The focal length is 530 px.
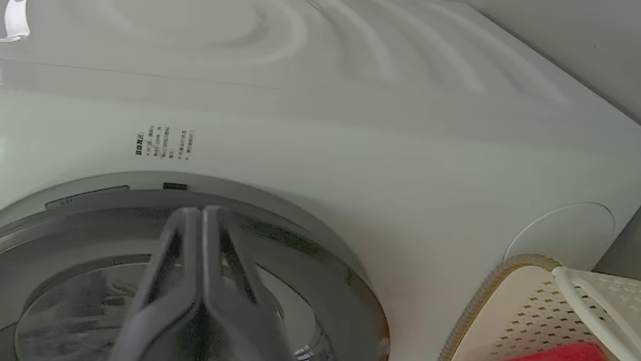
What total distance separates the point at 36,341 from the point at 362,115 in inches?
15.99

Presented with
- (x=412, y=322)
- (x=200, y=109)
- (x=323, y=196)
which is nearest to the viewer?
(x=200, y=109)

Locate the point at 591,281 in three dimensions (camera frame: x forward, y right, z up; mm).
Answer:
(480, 205, -77)

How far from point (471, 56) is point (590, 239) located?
0.21 m

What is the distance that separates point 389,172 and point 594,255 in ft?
0.78

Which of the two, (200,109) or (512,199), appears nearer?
(200,109)

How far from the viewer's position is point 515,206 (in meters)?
0.53

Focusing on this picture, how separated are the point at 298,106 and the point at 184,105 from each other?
95 millimetres

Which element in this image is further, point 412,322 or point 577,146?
point 412,322

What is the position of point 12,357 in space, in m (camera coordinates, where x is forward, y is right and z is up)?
(0.502, -0.316, -0.188)

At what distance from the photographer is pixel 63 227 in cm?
38.7

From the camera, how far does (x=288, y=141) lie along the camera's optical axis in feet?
1.42

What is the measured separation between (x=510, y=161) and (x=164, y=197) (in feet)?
0.95

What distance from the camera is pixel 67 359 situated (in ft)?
1.85

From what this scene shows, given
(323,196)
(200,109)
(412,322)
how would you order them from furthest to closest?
(412,322) > (323,196) > (200,109)

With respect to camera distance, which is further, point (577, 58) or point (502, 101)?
point (577, 58)

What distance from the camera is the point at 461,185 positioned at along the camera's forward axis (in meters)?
0.50

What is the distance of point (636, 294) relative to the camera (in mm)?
491

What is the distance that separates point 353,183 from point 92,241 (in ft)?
0.74

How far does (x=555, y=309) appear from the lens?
586 millimetres

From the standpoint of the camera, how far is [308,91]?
0.46 meters

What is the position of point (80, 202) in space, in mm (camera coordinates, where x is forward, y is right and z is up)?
(391, -189, -19)

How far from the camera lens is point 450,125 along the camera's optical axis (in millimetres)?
472
